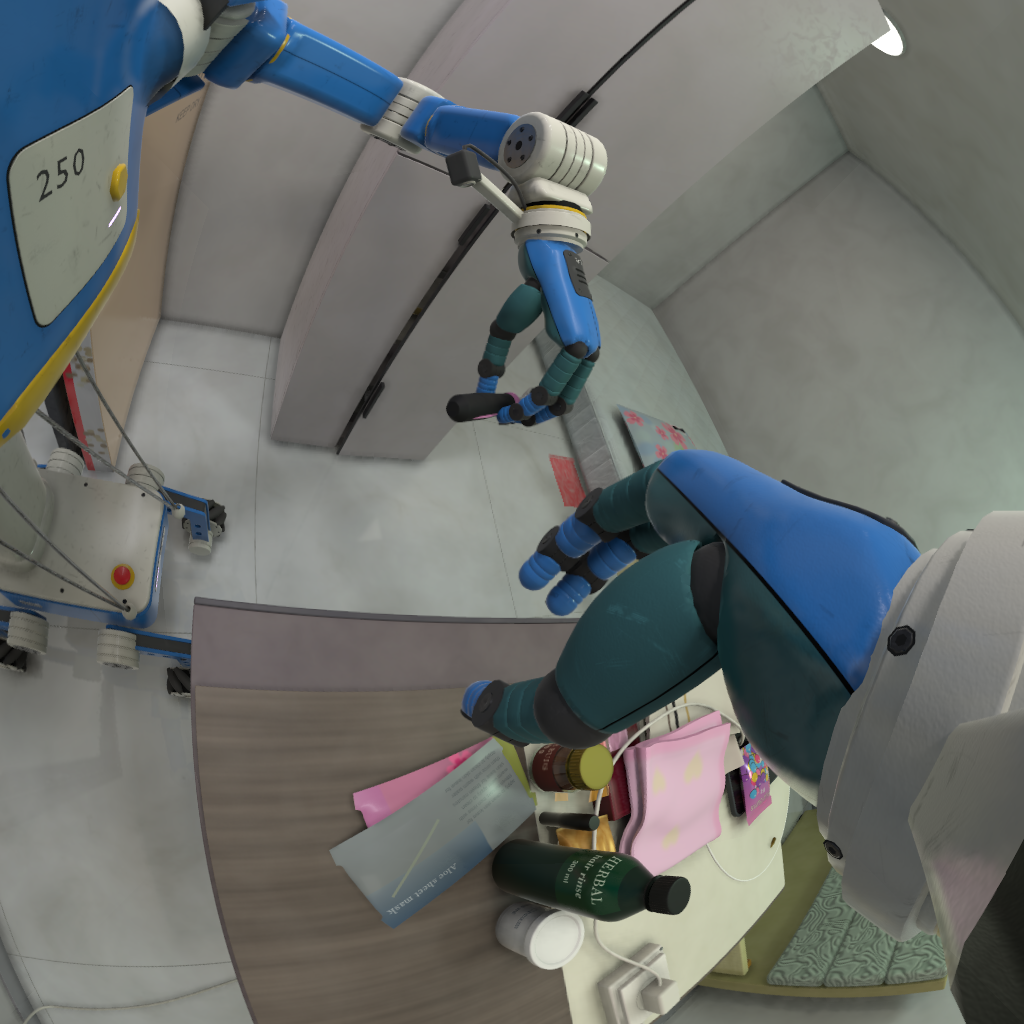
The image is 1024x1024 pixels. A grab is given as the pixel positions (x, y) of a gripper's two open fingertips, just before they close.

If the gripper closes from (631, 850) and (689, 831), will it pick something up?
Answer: No

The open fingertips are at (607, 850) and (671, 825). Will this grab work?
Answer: No

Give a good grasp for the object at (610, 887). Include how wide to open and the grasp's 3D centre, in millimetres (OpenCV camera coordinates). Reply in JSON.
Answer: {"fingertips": [[642, 928], [644, 853]], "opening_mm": 63, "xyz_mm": [95, 273, 232]}

